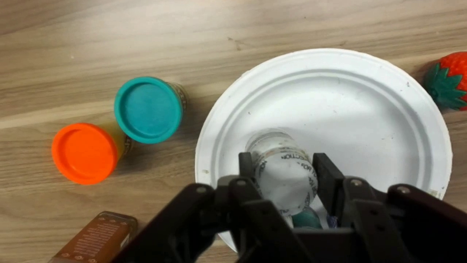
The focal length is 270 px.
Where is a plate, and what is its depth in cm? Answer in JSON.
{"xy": [365, 124], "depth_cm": 23.9}
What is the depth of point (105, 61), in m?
0.25
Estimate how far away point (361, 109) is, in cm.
23.6
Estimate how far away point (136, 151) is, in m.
0.27
